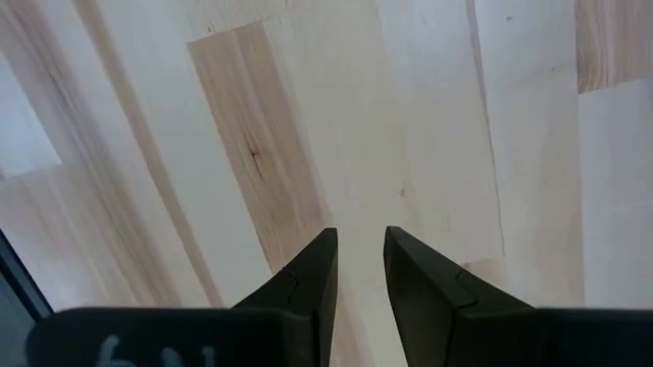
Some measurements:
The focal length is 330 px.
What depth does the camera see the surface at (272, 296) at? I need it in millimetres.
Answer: around 63 millimetres
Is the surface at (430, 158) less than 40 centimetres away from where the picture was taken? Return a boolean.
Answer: true
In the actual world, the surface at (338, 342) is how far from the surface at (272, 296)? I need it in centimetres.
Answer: around 17.2 centimetres
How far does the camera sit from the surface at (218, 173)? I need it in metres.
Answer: around 0.177 metres
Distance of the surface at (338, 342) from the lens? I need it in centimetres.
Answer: around 21.4 centimetres
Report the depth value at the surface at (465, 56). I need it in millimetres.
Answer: around 158 millimetres
